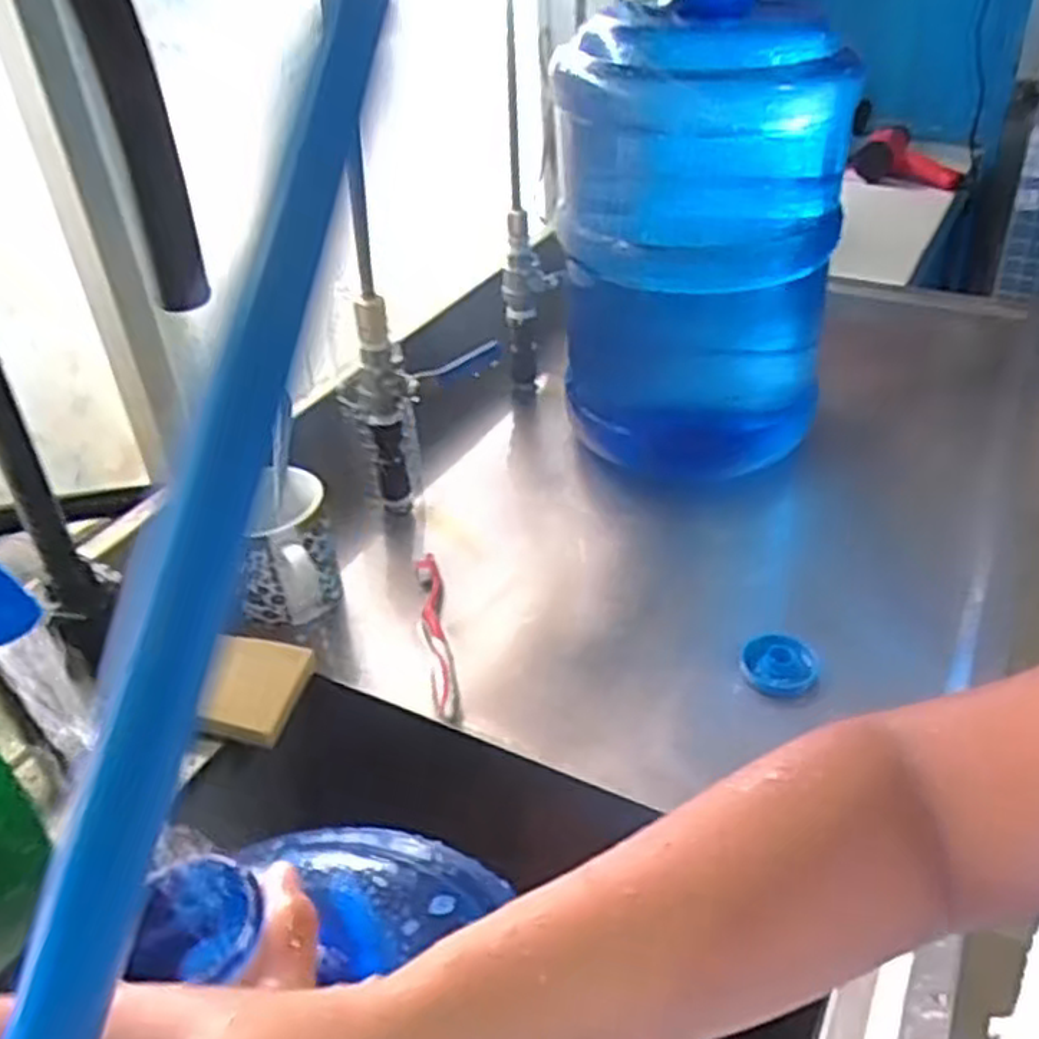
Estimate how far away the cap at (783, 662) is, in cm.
69.8
